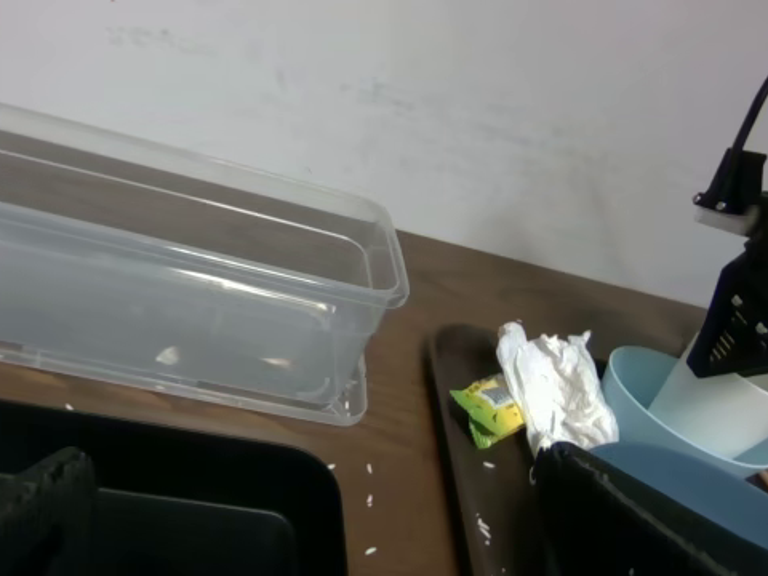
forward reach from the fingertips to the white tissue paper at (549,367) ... 23.5 centimeters
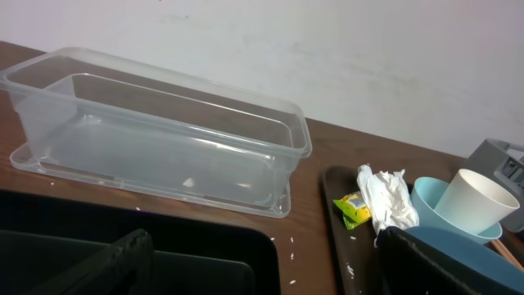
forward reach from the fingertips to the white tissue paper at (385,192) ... 23.1 centimeters
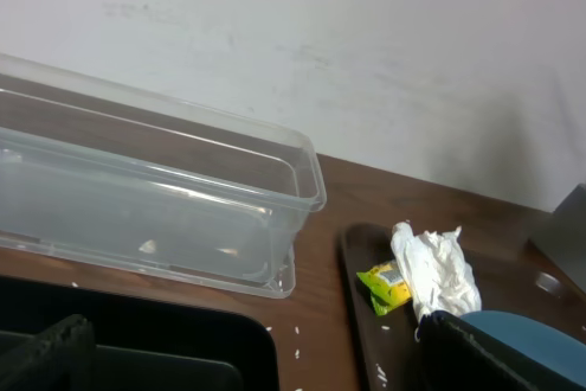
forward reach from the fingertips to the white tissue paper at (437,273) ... 22.0 centimeters
